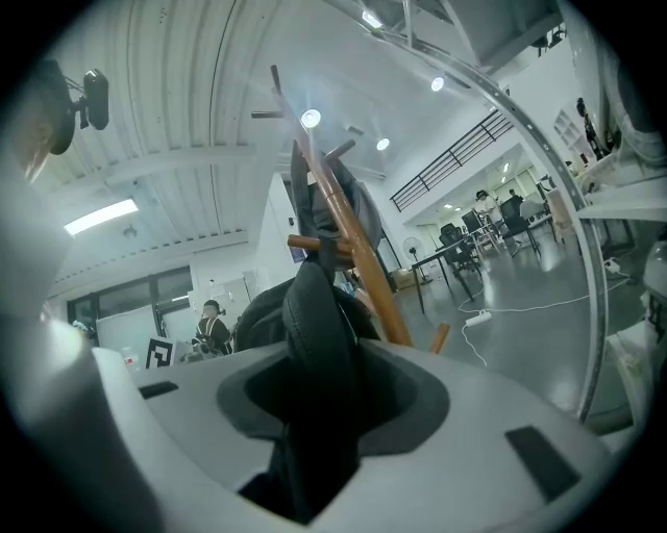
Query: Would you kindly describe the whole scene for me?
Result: This is a wide, low-angle view of a bright indoor workspace with a white ceiling and a shiny grey floor. A wooden stand with dark items hanging on it rises in the middle, with desks, office chairs and a few people in the background. Pale parts of the camera's own equipment fill the bottom of the view.
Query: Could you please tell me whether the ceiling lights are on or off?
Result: The ceiling lights are on.
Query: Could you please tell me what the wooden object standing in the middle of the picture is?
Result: A coat rack
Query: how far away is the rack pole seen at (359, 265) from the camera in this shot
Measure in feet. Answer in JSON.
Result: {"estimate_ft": 0.7}
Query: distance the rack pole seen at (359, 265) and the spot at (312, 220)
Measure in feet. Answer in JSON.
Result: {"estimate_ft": 0.5}
